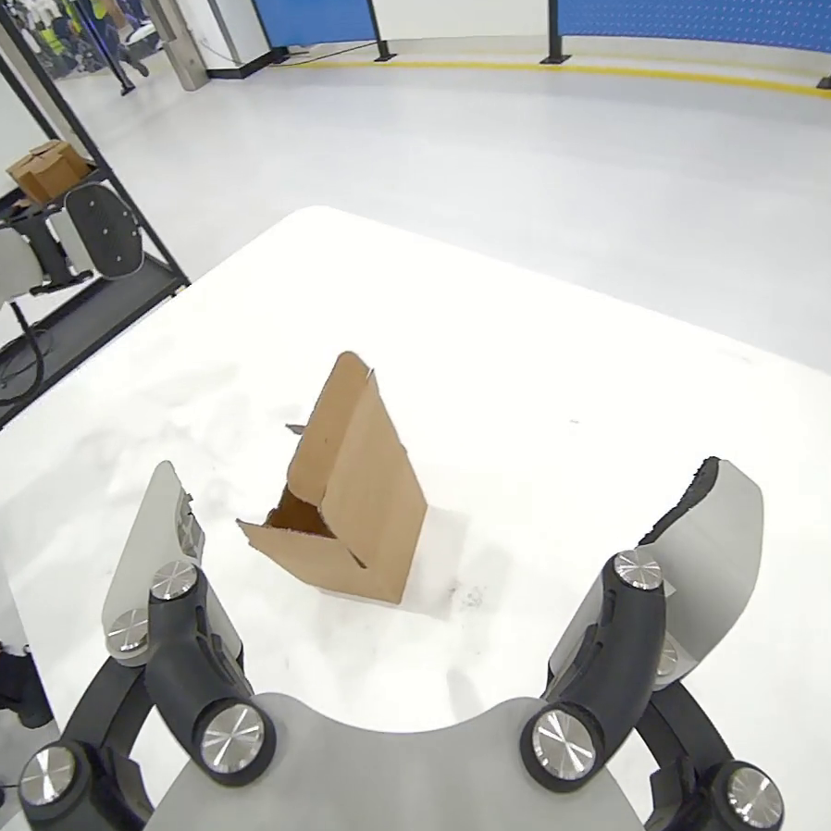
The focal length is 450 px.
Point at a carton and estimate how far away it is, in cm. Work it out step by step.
Position in the image: (50, 170)
Edges: (23, 191), (76, 151)
Size in the image = √((76 - 23)² + (191 - 151)²) = 66 px
Actual size ≈ 16.6 cm
Distance = focal length · actual size / size in the image = 450 · 16.6 / 66 = 113.2 cm
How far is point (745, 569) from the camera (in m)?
0.070
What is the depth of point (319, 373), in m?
0.470
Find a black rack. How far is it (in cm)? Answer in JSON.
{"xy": [104, 306], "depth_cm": 130.5}
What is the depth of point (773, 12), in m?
1.607
